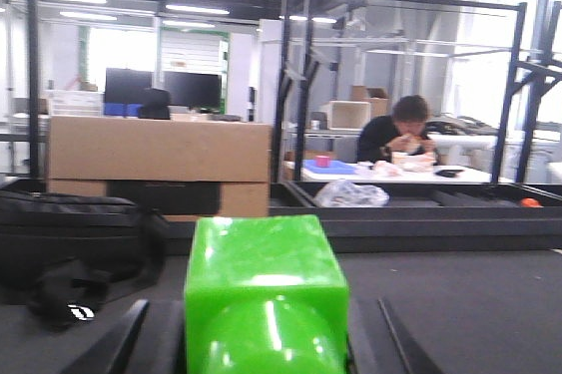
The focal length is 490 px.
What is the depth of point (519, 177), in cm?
221.4
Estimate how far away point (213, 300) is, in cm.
9.3
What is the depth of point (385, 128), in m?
2.652
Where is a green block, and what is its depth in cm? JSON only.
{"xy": [264, 273], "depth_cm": 9.6}
